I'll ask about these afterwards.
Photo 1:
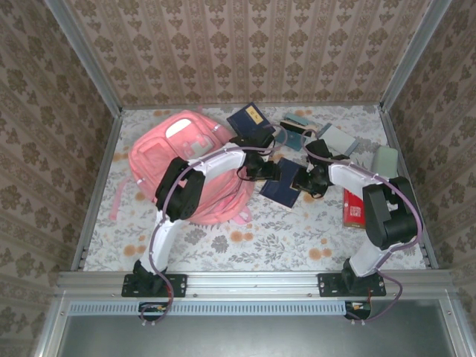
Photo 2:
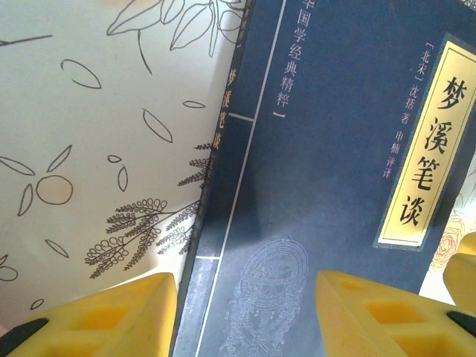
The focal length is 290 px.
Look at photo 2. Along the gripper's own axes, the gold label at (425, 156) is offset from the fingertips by 8.2 centimetres to the right, 2.4 centimetres up and 5.4 centimetres forward.
